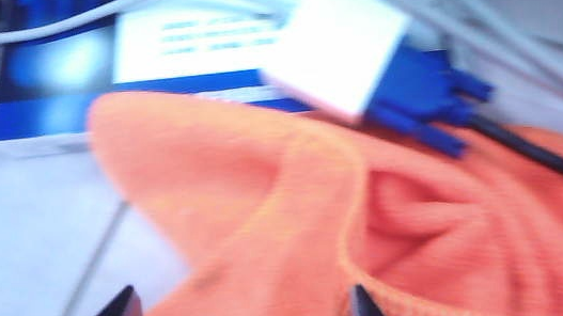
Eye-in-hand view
- By how much, and which way, is the blue plug at pixel (408, 91) off to the side of the gripper, in millimetres? A rough figure will do.
= right by 48
- How far would my fingertips travel in a straight line to get to the rag at pixel (423, 253), in millimetres? A rough figure will do. Just the number.
= 86
- How far should the end effector advance along its axis to be level with the blue plug at pixel (408, 91), in millimetres? A rough figure will do. Just the number.
= 84
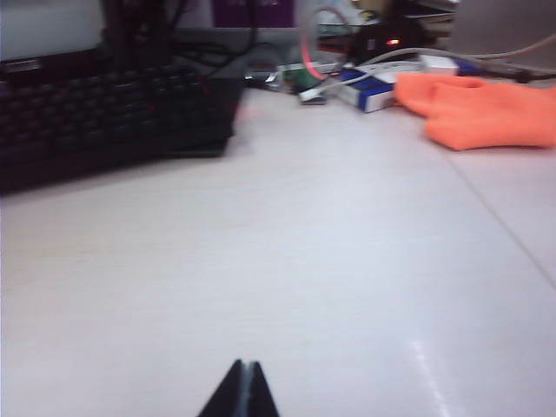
- By how much, and which way, is the keyboard at pixel (104, 113) off to the side of the gripper, in millimetres? A rough figure will do.
= left by 172
- How far should the end effector advance along its axis to be level with the keyboard at pixel (104, 113), in millimetres? A rough figure will do. Just the number.
= 322
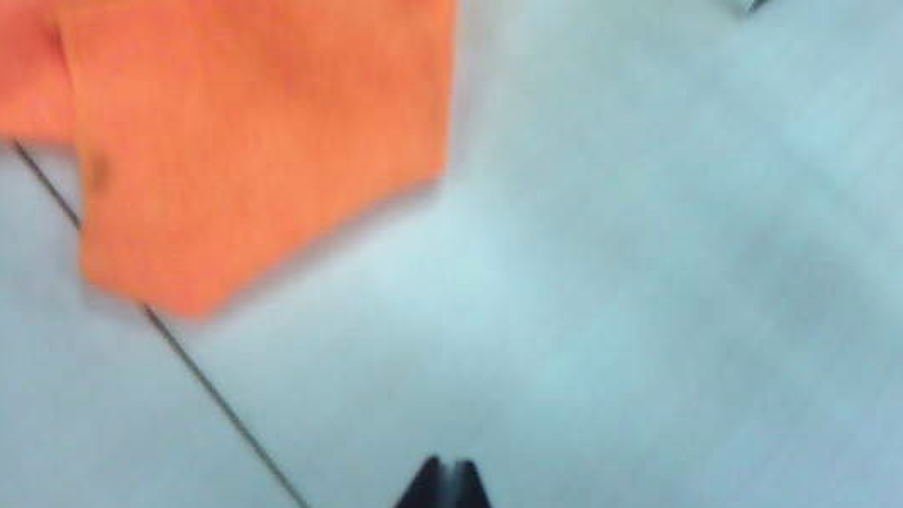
- By how much, and which way, is the rag at pixel (258, 131) off to the side of the gripper, in millimetres? A rough figure will do.
= left by 95
- How far should the end effector advance along its axis to be level with the rag at pixel (258, 131), in millimetres? A rough figure will do. Just the number.
= 200
